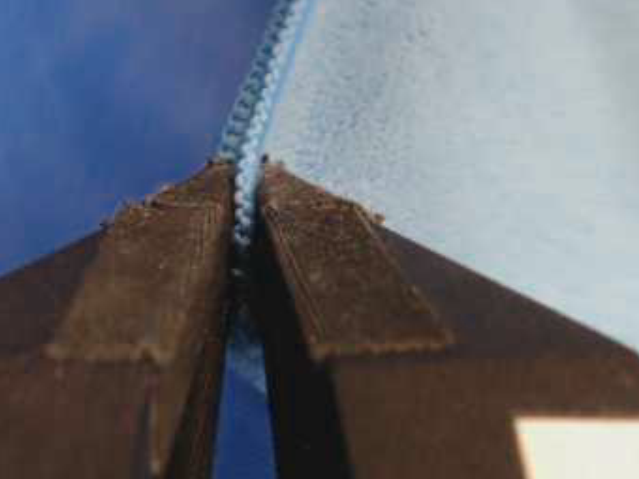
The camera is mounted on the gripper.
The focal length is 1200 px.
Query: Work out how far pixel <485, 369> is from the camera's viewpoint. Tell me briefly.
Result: 9.4 cm, roughly.
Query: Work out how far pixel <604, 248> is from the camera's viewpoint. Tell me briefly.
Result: 22.9 cm, roughly.
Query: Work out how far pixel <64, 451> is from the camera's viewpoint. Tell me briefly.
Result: 8.4 cm, roughly.
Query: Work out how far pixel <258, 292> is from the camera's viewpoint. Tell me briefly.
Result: 14.8 cm, roughly.
